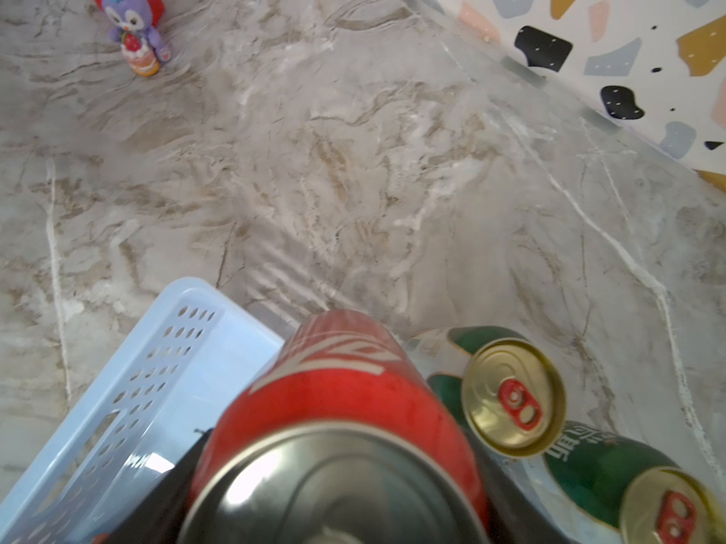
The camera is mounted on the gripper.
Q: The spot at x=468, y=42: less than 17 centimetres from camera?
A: no
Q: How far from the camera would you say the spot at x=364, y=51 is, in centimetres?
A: It's about 31.7 centimetres away.
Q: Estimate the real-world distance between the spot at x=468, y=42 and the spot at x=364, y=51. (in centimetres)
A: Roughly 11.5 centimetres.
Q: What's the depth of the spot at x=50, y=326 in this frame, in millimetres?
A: Estimated at 234 millimetres.
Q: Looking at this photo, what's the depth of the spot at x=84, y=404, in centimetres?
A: Maybe 16.1 centimetres.
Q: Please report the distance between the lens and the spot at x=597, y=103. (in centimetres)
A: It's 34.7 centimetres away.
